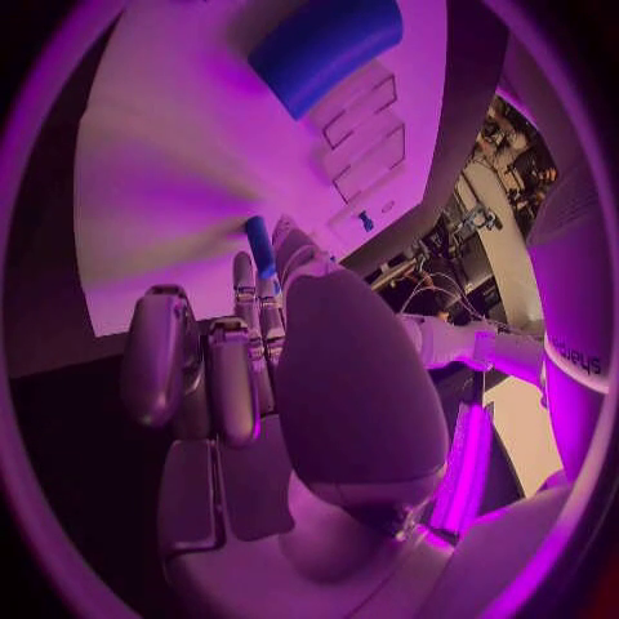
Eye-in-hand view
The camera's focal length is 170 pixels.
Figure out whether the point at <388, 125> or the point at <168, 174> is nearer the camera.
The point at <168, 174>.
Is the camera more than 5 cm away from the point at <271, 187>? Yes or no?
Yes.
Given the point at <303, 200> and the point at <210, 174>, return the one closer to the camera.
The point at <210, 174>.
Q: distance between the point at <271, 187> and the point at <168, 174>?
7.2 cm.
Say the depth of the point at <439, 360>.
38.0 cm.
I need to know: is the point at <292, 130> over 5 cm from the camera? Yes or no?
Yes.
